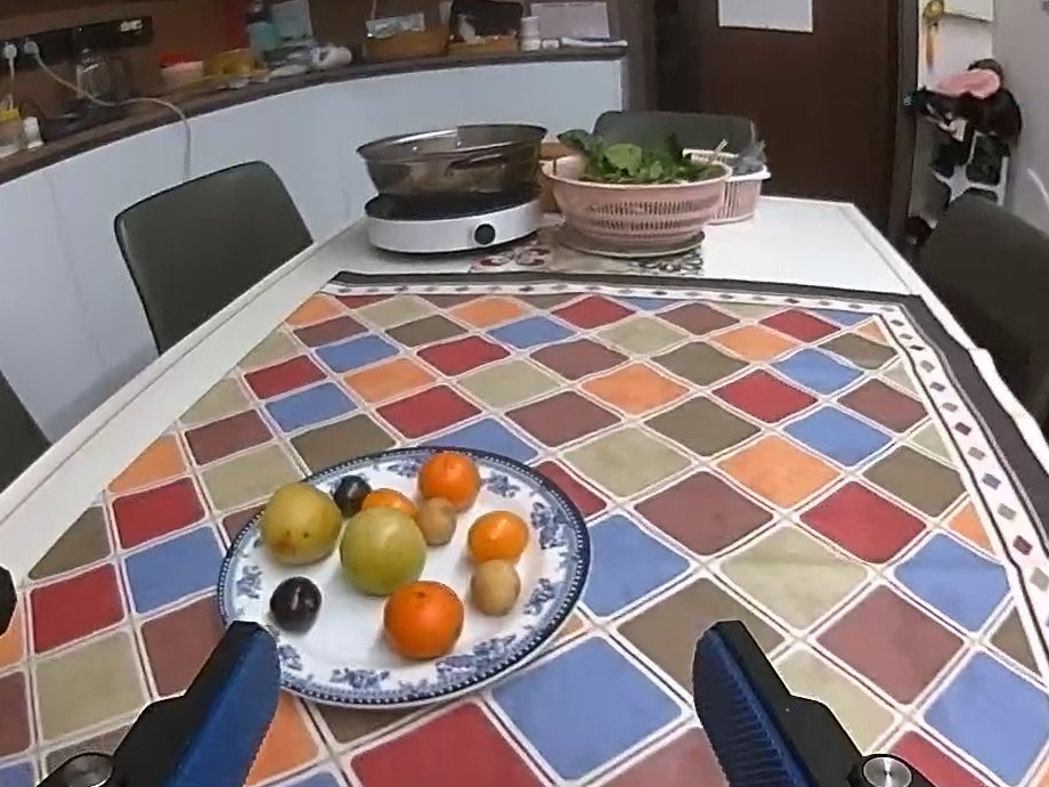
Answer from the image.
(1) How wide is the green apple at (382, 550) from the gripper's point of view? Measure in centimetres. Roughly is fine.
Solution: 5
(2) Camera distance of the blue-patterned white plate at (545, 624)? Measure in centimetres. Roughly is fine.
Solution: 34
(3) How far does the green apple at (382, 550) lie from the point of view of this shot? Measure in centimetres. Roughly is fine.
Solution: 37
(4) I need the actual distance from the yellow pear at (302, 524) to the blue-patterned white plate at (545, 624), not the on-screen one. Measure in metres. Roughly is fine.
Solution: 0.15
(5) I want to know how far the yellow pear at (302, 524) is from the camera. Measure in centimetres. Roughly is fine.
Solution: 39
